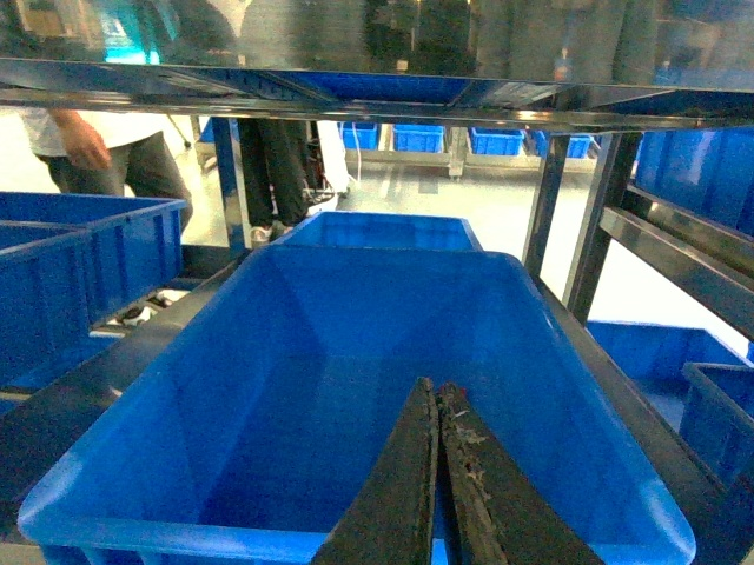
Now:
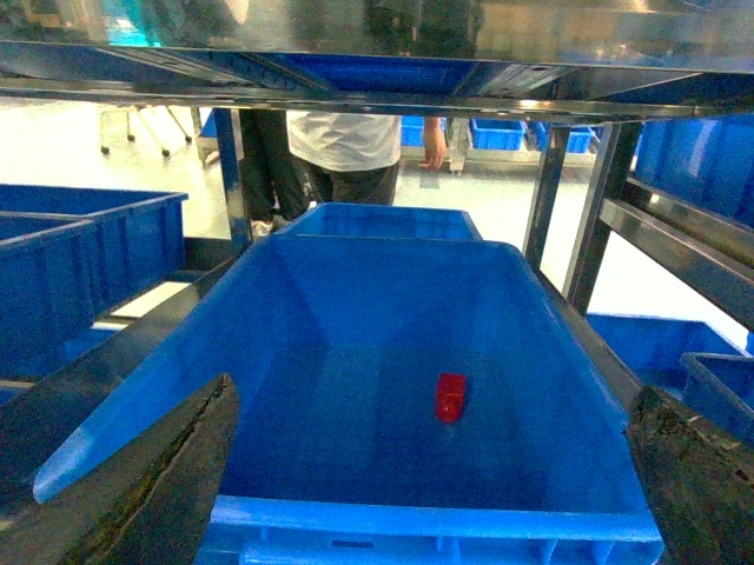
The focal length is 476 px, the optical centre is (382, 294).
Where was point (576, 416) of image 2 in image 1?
[579, 435]
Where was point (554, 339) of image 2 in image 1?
[556, 355]
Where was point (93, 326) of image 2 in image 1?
[90, 335]
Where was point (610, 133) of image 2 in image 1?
[610, 141]
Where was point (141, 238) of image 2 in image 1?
[138, 246]
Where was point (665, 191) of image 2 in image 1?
[665, 199]
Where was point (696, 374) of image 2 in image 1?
[699, 386]
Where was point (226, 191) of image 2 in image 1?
[224, 197]
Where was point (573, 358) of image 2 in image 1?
[575, 375]
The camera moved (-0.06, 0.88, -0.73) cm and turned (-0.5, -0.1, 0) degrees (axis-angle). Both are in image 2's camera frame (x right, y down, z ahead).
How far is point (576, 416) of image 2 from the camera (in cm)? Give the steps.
In image 1: (579, 435)
Lens distortion: small
With the camera's turn undone = (579, 435) rotated by (0.5, 0.1, 0) degrees = (579, 431)
Parallax in y = 431 - 416 = 15 px
Pixels from centre = 431 - 294 = 137 px
Depth = (focal length * move down - pixels from centre * move ahead) / parallax = (476 * 0.88 - 137 * (-0.73)) / 15 = (418.88 - (-100.01)) / 15 = 518.89 / 15 = 34.6 cm
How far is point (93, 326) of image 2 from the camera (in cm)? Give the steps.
In image 1: (90, 335)
Lens distortion: small
With the camera's turn undone = (90, 335) rotated by (0.5, 0.1, 0) degrees = (91, 331)
Parallax in y = 331 - 326 = 5 px, too small to triangulate
Depth by eye ~ 78.1 cm
